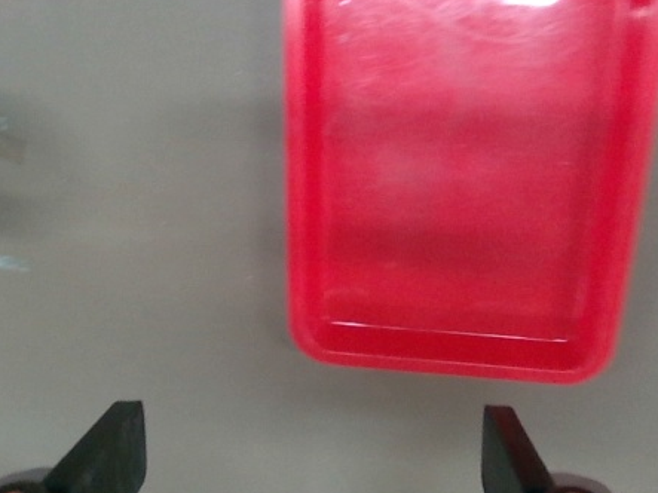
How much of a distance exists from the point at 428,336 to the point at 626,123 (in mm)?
231

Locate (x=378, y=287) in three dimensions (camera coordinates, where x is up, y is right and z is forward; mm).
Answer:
(-34, 42, 494)

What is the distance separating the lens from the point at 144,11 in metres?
0.446

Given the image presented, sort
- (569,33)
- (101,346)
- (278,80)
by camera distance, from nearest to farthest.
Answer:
(569,33) < (278,80) < (101,346)

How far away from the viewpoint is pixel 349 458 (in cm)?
56.7

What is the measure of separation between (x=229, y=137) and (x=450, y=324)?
244 mm

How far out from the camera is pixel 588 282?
0.453 metres

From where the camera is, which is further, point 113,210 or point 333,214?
point 113,210

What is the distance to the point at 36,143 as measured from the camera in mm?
503

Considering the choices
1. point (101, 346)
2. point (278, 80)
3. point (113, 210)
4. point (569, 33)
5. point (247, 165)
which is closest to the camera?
point (569, 33)

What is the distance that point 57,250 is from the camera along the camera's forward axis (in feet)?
1.770

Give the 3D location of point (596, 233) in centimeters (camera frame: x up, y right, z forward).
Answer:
(1.0, 20.9, 43.9)

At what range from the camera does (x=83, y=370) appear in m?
0.583

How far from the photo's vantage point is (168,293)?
0.535 m

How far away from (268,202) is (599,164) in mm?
265

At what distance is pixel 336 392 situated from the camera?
0.542 m

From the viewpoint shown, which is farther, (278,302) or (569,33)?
(278,302)

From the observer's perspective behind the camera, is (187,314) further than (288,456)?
No

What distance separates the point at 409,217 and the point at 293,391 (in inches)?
8.04

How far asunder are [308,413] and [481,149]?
29.5 centimetres

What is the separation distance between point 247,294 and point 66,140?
0.672 feet

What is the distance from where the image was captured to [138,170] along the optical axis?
1.627 feet

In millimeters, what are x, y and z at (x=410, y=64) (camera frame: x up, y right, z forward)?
(137, 62, 423)
